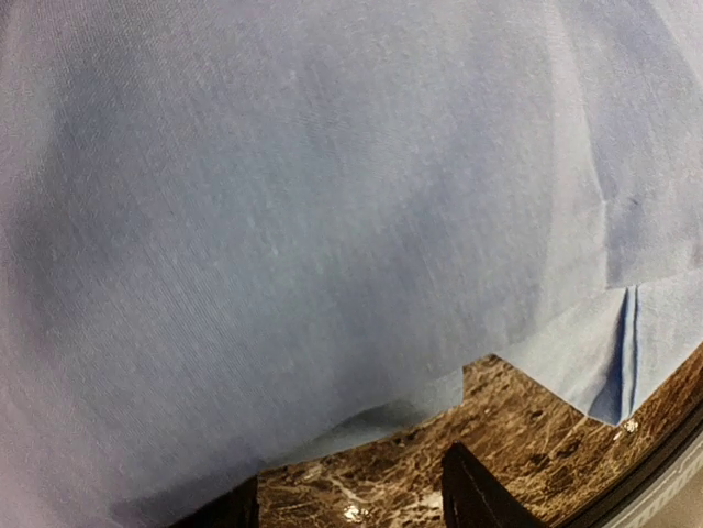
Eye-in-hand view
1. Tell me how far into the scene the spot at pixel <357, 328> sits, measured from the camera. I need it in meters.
0.081 m.
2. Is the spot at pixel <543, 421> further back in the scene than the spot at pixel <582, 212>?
Yes.
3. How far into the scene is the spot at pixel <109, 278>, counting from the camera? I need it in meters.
0.068 m.
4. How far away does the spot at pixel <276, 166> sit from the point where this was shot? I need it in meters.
0.070 m.
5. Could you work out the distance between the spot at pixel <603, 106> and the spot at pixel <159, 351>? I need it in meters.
0.122 m.
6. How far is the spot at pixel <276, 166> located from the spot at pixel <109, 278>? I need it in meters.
0.042 m.
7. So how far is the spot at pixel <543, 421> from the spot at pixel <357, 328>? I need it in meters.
0.083 m.
